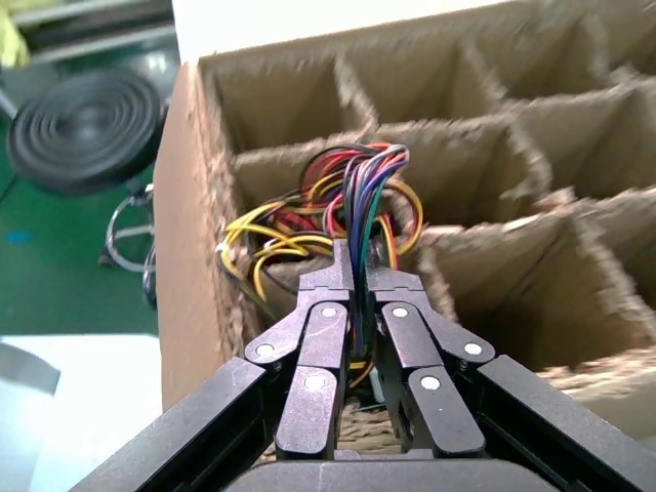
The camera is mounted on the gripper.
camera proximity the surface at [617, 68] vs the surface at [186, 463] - The surface at [186, 463]
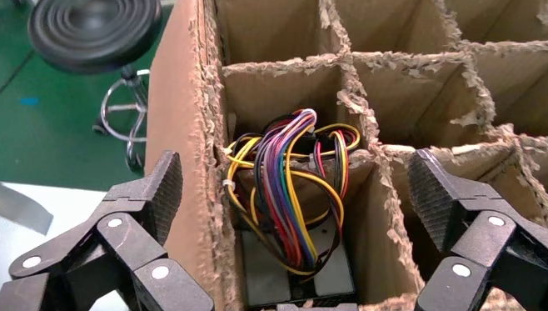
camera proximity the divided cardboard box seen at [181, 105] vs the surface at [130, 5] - The divided cardboard box seen at [181, 105]
